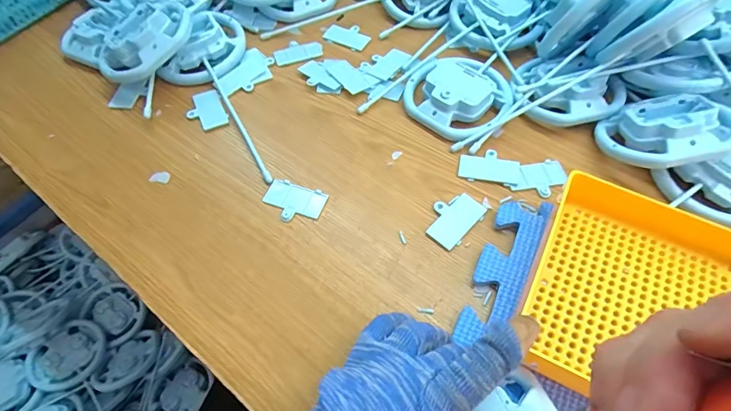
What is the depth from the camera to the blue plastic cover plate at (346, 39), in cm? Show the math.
Edges: (327, 28), (368, 43)
Actual size parallel to the image plane ≈ 5.2 cm
Apparent size = √((368 - 327)² + (43 - 28)²) = 44 px
Focal length ≈ 410 px
Distance from the camera = focal length · actual size / apparent size = 410 · 5.2 / 44 = 48.5 cm
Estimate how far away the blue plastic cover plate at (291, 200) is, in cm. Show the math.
Edges: (264, 194), (321, 212)
Actual size parallel to the image plane ≈ 5.2 cm
Apparent size = √((321 - 264)² + (212 - 194)²) = 60 px
Distance from the camera = focal length · actual size / apparent size = 410 · 5.2 / 60 = 35.5 cm
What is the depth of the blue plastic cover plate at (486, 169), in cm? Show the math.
Edges: (458, 163), (521, 173)
Actual size parallel to the image plane ≈ 5.8 cm
Apparent size = √((521 - 458)² + (173 - 163)²) = 64 px
Distance from the camera = focal length · actual size / apparent size = 410 · 5.8 / 64 = 37.2 cm
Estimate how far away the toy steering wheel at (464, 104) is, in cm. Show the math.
Edges: (402, 99), (513, 99)
Actual size parallel to the image plane ≈ 10.9 cm
Apparent size = 513 - 402 = 111 px
Distance from the camera = focal length · actual size / apparent size = 410 · 10.9 / 111 = 40.3 cm
